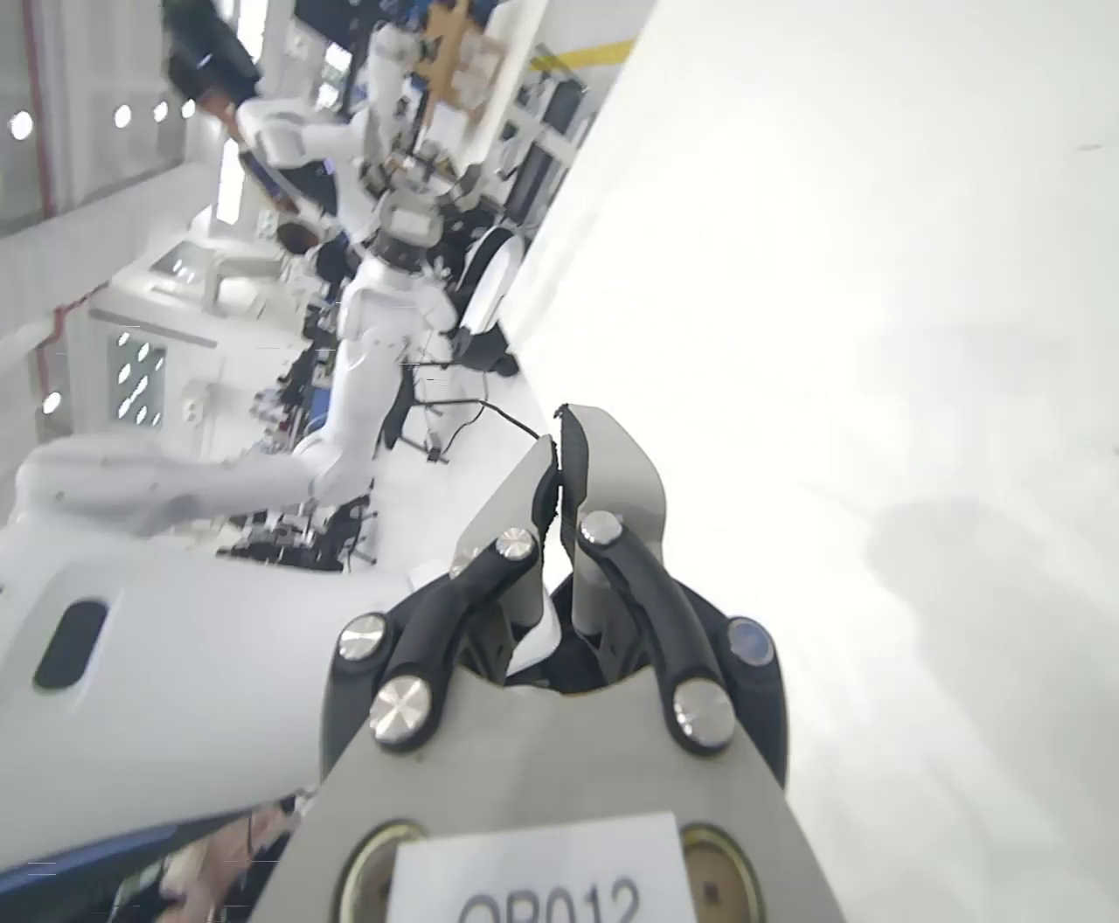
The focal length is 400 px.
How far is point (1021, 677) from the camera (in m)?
0.164
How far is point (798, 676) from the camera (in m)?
0.227
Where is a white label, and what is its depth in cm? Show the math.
Location: (619, 870)
Opposite edges: (395, 867), (684, 867)
Span in pixels = 684 - 395 = 289 px
Physical span ≈ 3.2 cm
Depth = focal length · physical span / span in pixels = 400 · 3.2 / 289 = 4.4 cm
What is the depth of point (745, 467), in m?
0.284
